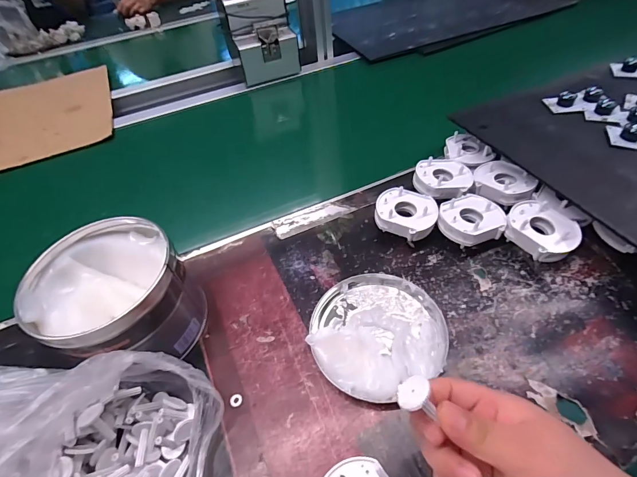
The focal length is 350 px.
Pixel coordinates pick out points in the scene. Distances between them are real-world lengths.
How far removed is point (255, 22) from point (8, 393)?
717mm

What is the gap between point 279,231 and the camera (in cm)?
44.9

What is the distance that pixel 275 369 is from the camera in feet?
1.09

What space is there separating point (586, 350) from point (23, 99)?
1.09 m

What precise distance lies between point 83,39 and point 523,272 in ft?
4.50

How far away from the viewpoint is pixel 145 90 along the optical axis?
2.663 ft

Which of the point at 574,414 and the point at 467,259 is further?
the point at 467,259

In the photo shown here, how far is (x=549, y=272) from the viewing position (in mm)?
374

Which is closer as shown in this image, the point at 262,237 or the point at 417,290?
the point at 417,290

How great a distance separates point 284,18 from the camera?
715mm

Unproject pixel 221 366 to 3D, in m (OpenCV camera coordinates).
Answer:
(-0.094, 0.125, 0.338)

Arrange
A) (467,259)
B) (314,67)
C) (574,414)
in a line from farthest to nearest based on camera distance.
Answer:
1. (314,67)
2. (467,259)
3. (574,414)

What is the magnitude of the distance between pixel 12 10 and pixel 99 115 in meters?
0.64

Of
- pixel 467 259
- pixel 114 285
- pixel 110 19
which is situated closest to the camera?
pixel 114 285

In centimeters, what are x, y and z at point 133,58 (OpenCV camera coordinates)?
(-81.1, -79.1, 152.7)

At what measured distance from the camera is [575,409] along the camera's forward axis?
0.937 feet

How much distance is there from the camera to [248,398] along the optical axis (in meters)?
0.32

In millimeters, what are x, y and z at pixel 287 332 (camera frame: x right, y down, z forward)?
(-32, 97, 357)

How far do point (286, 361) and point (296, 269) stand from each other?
10.8 cm

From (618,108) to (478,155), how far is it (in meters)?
0.20

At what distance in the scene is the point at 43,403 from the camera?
0.719 feet

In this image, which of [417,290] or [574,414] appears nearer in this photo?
[574,414]

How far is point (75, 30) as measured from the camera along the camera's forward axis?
1.07m
